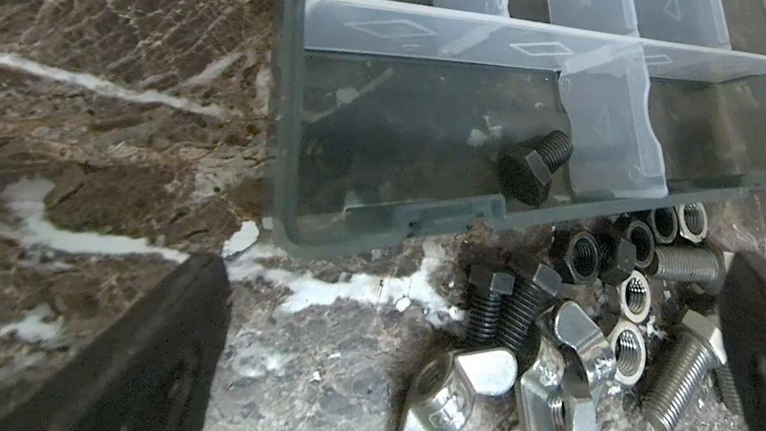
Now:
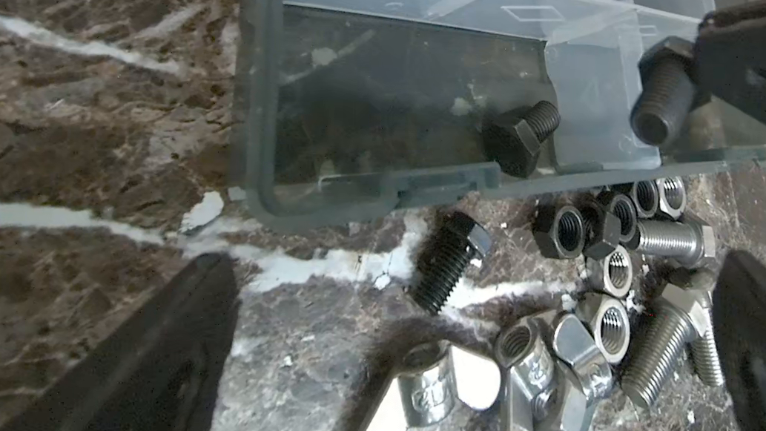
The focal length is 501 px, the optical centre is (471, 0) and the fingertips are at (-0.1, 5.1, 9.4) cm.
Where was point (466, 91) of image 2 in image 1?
[482, 123]
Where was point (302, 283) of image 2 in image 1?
[328, 304]
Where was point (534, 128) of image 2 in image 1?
[545, 158]
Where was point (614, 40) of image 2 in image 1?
[622, 71]
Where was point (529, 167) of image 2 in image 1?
[541, 195]
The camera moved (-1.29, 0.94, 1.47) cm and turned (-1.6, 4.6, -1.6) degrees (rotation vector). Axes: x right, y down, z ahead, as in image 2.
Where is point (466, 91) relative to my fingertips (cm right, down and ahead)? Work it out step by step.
In image 1: (482, 123)
Lens distortion: small
Corrected for the turn = (482, 123) rotated by (1.6, -4.6, 1.6) degrees = (439, 108)
Parallax in x = 439 - 466 = -27 px
Pixels from centre = 439 - 471 = -32 px
Depth = (focal length × move right - pixels from centre × move ahead) / parallax = (501 × (-1.29) - (-32) × 1.47) / (-27) = (-646.29 - (-47.04)) / (-27) = -599.25 / (-27) = 22.2 cm
Right of the camera ≈ -0.2 cm
Down from the camera ≈ 3.8 cm
From the fingertips = (right, down, depth) - fingertips = (-0.2, 3.8, 22.2) - (-0.1, 5.1, 9.4) = (-0.1, -1.3, 12.8) cm
Would closing now pinch that exact spot? no
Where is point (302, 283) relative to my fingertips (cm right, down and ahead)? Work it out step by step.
In image 1: (328, 304)
Lens distortion: small
Corrected for the turn = (328, 304) rotated by (1.6, -4.6, 1.6) degrees = (278, 288)
Parallax in x = 278 - 302 = -24 px
Pixels from centre = 278 - 471 = -193 px
Depth = (focal length × move right - pixels from centre × move ahead) / parallax = (501 × (-1.29) - (-193) × 1.47) / (-24) = (-646.29 - (-283.71)) / (-24) = -362.58 / (-24) = 15.1 cm
Right of the camera ≈ -5.1 cm
Down from the camera ≈ 8.0 cm
From the fingertips = (right, down, depth) - fingertips = (-5.1, 8.0, 15.1) - (-0.1, 5.1, 9.4) = (-5.0, 2.9, 5.7) cm
Would closing now pinch that exact spot? no
